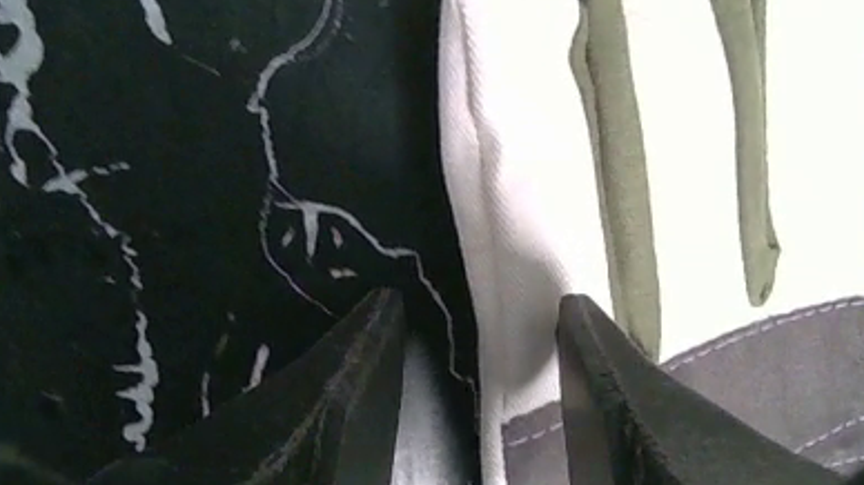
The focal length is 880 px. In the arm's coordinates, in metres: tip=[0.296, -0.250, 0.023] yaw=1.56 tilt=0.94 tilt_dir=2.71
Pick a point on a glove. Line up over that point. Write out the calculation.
Glove: at (769, 110)
Where the gripper would land: (479, 312)
Gap right in the picture ≈ 0.064 m
Gap up in the picture ≈ 0.037 m
Picture right, in the arm's axes = (cos(yaw), sin(yaw)) = (cos(1.56), sin(1.56)) = (0.011, 1.000)
Picture up, in the arm's axes = (-sin(yaw), cos(yaw)) = (-1.000, 0.011)
Move = gap right × picture right + gap up × picture up = 0.064 × (0.011, 1.000) + 0.037 × (-1.000, 0.011) = (-0.036, 0.064) m
Goal = tip + move = (0.296, -0.250) + (-0.036, 0.064) = (0.260, -0.186) m
Length of the move = √((-0.036)² + 0.064²) = 0.073 m
Lined up already (within 0.02 m)? 0.073 ≥ 0.02, so no
